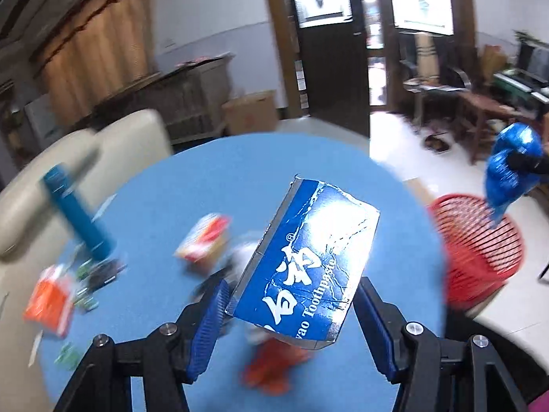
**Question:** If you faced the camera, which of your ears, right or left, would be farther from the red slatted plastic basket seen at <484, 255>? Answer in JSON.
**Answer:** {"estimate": "right"}

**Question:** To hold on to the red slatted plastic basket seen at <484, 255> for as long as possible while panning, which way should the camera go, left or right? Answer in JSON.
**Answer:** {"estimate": "right"}

